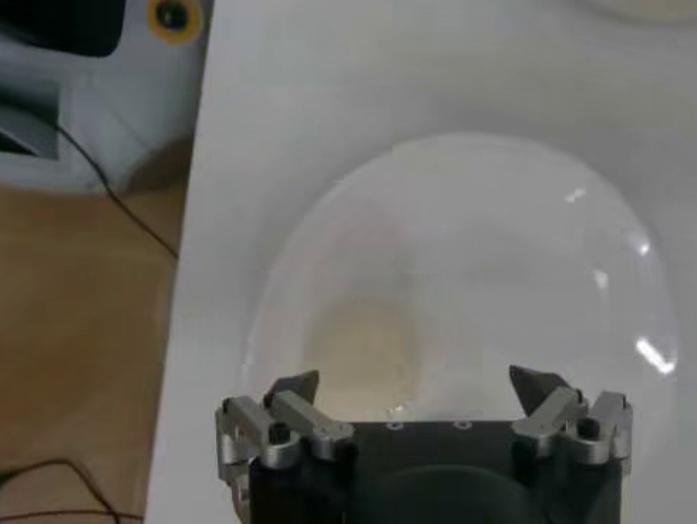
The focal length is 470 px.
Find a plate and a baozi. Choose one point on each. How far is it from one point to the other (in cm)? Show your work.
Plate: at (535, 255), depth ≈ 34.8 cm
Baozi: at (366, 349), depth ≈ 33.3 cm
Offset across the image ≈ 14.1 cm
Depth offset = 34.8 - 33.3 = 1.5 cm
Distance = sqrt(offset across the image^2 + depth offset^2) = sqrt(14.1^2 + 1.5^2) = 14.2 cm
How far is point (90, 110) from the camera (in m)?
0.759
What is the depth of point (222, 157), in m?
0.313
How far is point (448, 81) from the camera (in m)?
0.336
